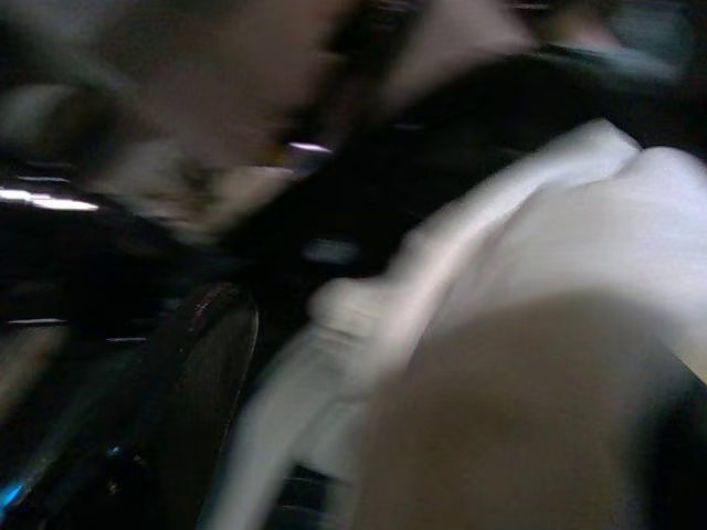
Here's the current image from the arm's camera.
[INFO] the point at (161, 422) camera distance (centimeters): 6.3
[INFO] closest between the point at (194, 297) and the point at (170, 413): point at (170, 413)
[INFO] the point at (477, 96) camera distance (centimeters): 25.5
